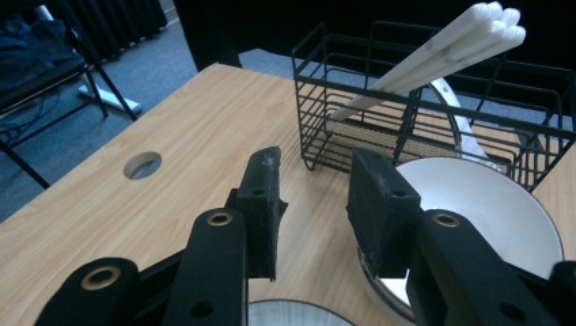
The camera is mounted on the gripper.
How far off is the surface at (46, 82) from whoever took this picture?
1.005m
How far away from the viewer does the glossy white glazed bowl located at (491, 204) sit?
0.208m
From where the camera sits, does the surface at (487, 223) lie nearer than the surface at (383, 260)? True or false?
False
How far away does the surface at (540, 262) sit from the point where this was shot?
0.174m
Say whether the surface at (311, 147) is located less than 0.5m from the camera that shot this. True or false?
True
